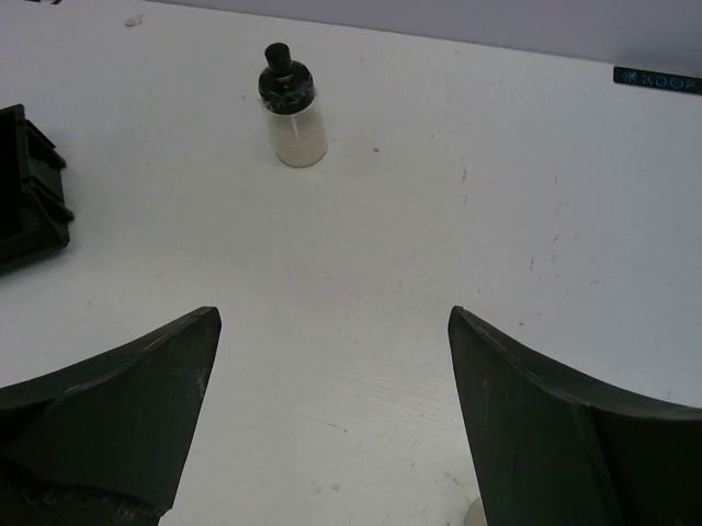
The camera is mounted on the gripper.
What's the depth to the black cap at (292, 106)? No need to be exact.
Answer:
18 in
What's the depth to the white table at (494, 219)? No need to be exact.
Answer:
19 in
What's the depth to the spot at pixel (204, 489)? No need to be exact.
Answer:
15 in
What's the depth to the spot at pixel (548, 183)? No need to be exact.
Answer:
20 in
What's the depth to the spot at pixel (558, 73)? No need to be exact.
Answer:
22 in
